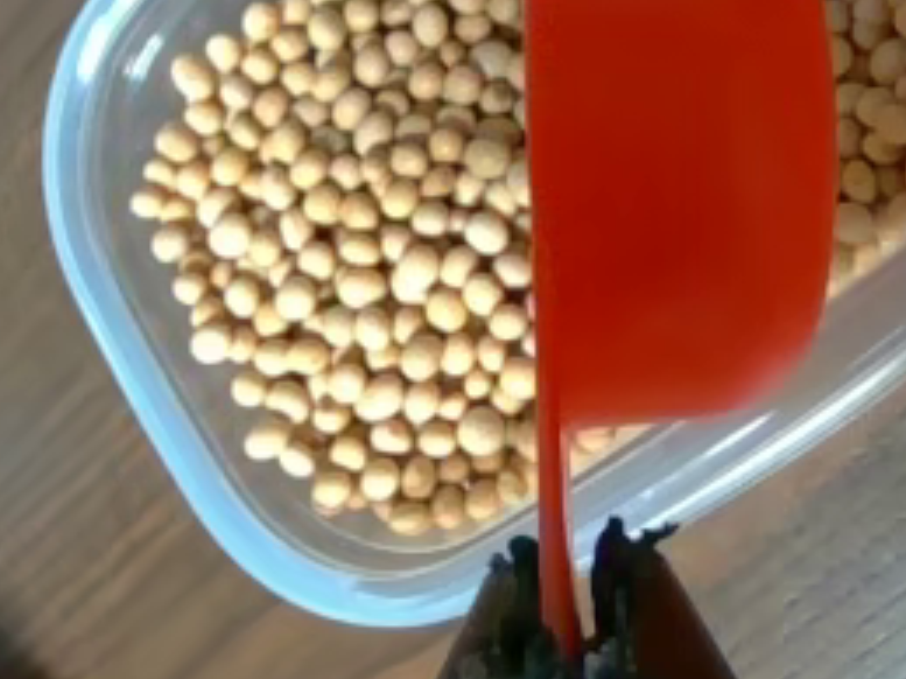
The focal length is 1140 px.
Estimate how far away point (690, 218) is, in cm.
10.1
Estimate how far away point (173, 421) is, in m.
0.18
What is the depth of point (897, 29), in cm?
15.4
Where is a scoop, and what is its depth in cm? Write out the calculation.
Position in the image: (680, 64)
Opposite edges: (538, 256), (832, 248)
Size in the image = sqrt((832 - 538)^2 + (256 - 248)^2) = 294 px
True size ≈ 2.7 cm
Distance = focal length * true size / size in the image = 1140 * 2.7 / 294 = 10.5 cm
